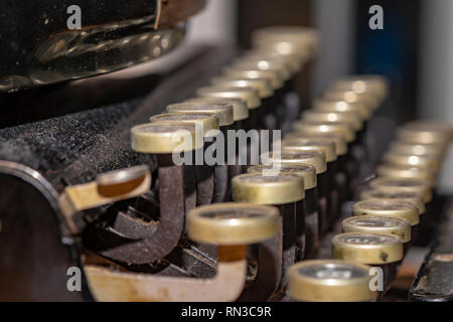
**Question:** How far apart are the typewriter key at 207,230 and the round typewriter key at 278,198 in real space, point to point in centimetres? Digits only.
**Answer:** 2.5

**Question:** How much is the width of the round typewriter key at 278,198 in centimetres? Digits only.
**Answer:** 1.3

**Question:** how wide the typewriter key at 207,230 is in centimetres? Digits only.
**Answer:** 1.5

